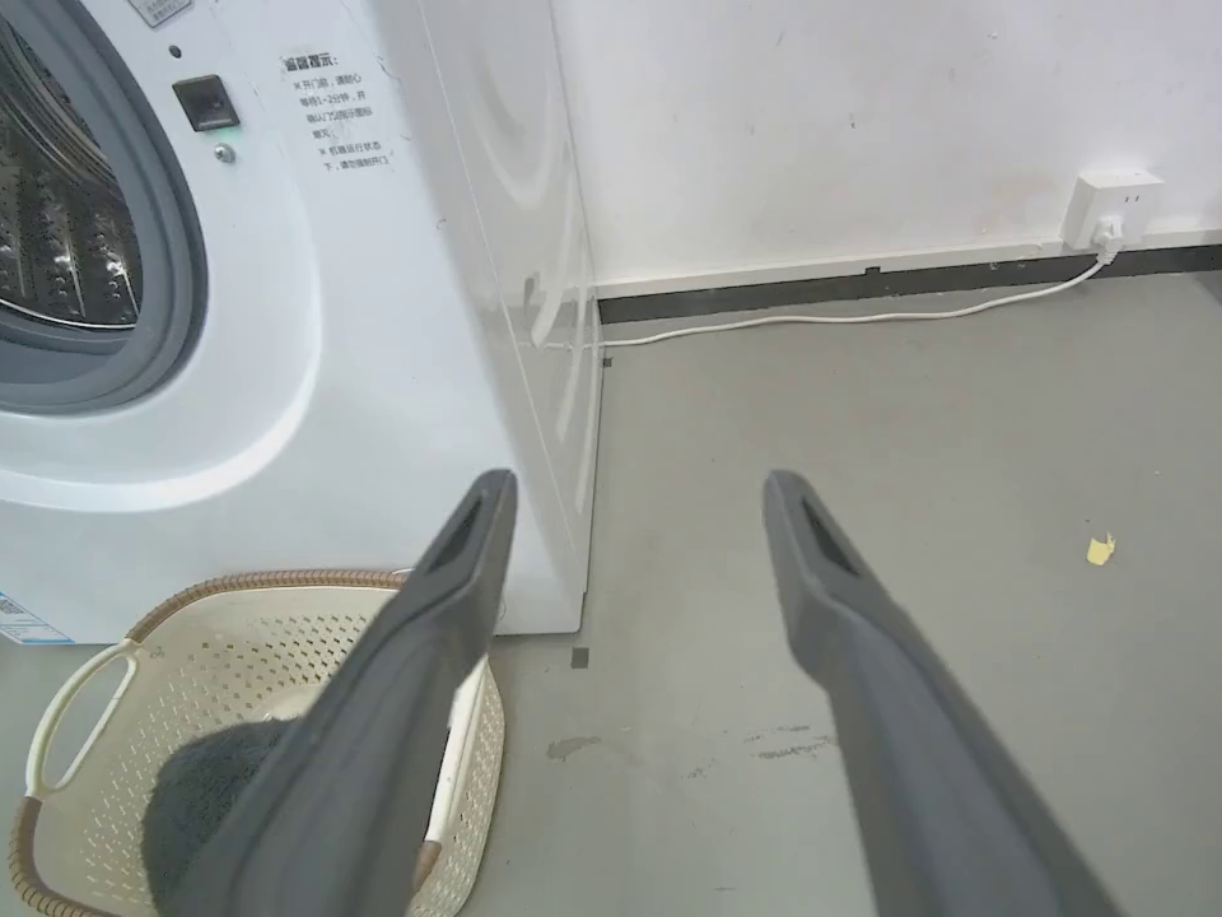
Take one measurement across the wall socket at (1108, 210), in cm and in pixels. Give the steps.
Real span ≈ 10.7 cm
Edge pixels: (1068, 210), (1156, 210)
Span in the image = 1156 - 1068 = 88 px
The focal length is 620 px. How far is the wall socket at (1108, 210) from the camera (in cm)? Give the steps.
Distance from the camera = focal length · real span / span in the image = 620 · 10.7 / 88 = 75.4 cm
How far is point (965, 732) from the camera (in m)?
0.064
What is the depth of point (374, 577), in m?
0.480
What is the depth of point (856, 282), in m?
0.871
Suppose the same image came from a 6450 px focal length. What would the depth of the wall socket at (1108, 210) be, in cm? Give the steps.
Distance from the camera = focal length · real span / span in the image = 6450 · 10.7 / 88 = 784.3 cm
